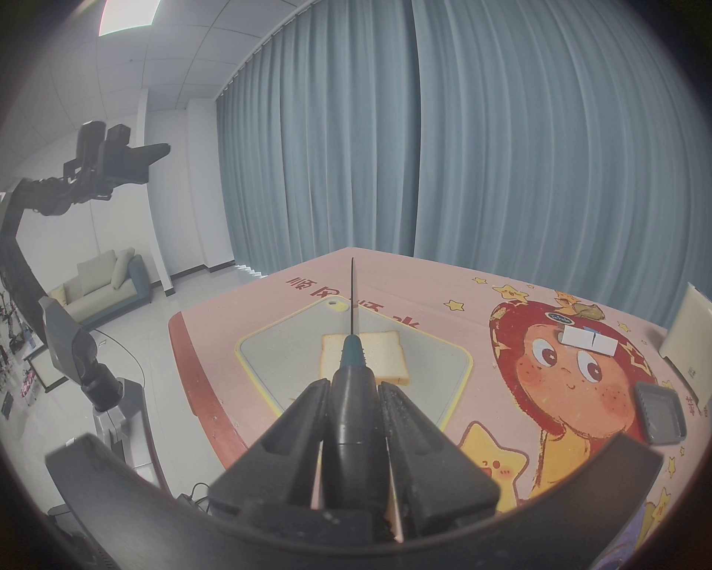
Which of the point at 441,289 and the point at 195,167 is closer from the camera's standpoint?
the point at 441,289

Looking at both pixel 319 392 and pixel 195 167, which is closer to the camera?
pixel 319 392

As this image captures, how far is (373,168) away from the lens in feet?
3.291

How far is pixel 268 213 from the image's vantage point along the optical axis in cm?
186.5

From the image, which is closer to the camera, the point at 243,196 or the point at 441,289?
the point at 441,289

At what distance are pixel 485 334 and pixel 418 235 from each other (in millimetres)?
823

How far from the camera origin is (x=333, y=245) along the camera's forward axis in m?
1.468

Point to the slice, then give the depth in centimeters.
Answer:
[378,357], 20.6 centimeters

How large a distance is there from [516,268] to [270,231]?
213.5 centimetres

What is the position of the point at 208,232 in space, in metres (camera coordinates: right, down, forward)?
(-2.365, -0.834, 2.578)

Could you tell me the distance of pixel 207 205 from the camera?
2.440m

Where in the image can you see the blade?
(353, 298)

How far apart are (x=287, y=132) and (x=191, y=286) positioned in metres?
2.469

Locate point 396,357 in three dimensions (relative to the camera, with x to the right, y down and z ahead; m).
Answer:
(0.046, 0.080, 0.204)

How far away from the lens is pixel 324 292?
0.376 meters

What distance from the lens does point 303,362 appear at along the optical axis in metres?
0.212

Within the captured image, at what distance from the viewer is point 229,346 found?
0.771ft

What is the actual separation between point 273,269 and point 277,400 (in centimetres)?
223.6

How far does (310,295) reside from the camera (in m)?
0.368
